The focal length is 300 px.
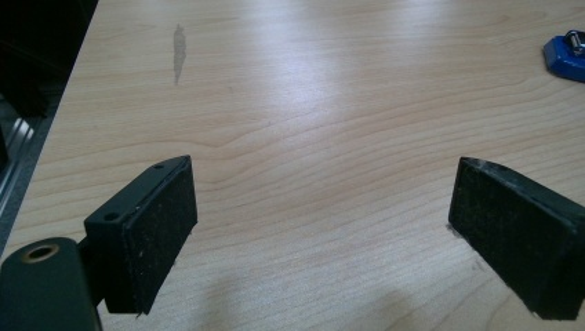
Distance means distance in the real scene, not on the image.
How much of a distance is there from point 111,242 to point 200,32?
23.0cm

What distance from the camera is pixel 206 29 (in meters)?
0.253

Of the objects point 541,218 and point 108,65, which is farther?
point 108,65

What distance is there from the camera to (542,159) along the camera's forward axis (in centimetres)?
16.2

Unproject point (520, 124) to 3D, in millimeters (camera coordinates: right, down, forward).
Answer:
(139, -25, 181)

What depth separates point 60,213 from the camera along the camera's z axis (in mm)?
134

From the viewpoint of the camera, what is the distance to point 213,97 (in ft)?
0.629

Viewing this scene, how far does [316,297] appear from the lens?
0.370 feet

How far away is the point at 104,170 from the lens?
150mm

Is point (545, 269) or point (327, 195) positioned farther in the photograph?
point (327, 195)

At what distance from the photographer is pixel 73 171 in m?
0.150

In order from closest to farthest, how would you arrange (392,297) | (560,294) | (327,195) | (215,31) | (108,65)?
(560,294) → (392,297) → (327,195) → (108,65) → (215,31)

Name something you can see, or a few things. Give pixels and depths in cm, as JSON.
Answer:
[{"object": "stapler", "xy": [566, 55], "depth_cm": 21.2}]

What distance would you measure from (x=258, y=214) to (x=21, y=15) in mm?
1185

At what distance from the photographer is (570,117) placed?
0.609 feet

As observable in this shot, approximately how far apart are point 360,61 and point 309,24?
71 millimetres

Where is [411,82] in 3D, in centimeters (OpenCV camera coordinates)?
(8.3, -5.8, 20.9)

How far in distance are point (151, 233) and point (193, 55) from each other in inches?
7.39
